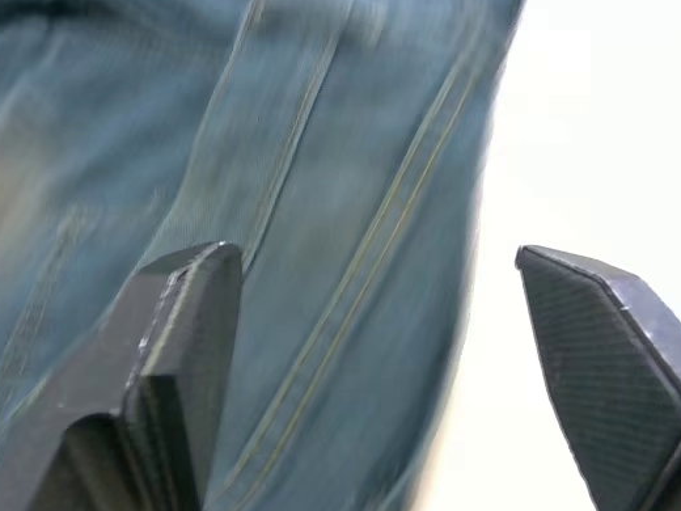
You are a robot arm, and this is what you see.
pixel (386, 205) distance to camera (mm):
198
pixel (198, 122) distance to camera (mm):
220
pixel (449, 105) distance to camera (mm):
214
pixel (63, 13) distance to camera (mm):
255
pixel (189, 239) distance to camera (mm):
204
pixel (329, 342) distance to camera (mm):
175
